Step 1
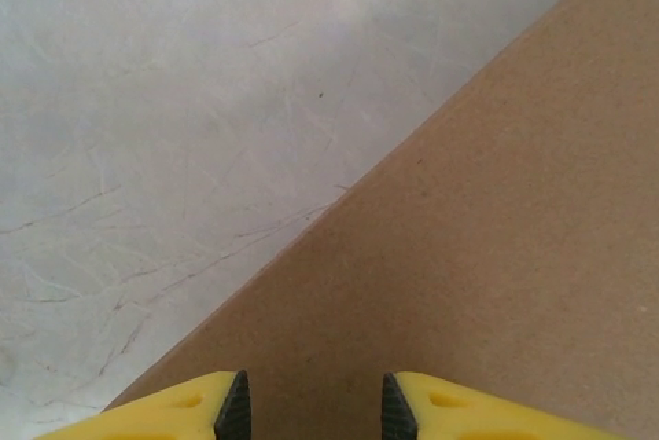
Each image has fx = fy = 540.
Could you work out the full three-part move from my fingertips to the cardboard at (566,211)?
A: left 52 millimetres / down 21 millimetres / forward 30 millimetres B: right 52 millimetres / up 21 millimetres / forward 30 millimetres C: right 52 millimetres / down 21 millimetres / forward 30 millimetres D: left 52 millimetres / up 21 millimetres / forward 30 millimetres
B
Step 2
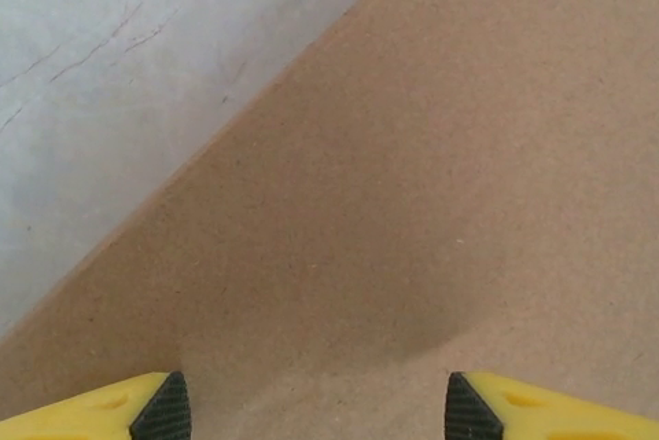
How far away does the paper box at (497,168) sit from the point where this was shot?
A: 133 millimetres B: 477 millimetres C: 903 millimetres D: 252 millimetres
A
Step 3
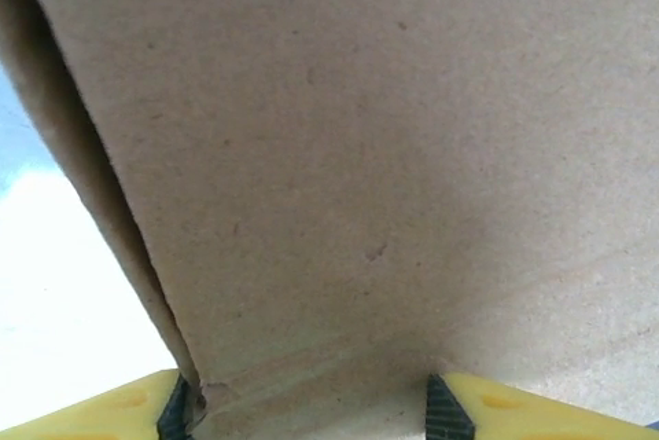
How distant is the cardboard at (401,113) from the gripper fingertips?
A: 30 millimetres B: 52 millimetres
B
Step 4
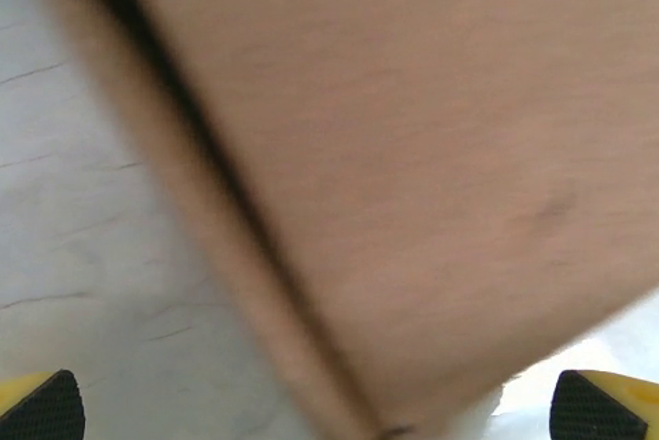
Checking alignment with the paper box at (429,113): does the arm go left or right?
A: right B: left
A
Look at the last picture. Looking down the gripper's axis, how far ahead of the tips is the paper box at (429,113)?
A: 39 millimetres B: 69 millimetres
A
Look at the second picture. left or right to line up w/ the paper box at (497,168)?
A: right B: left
A
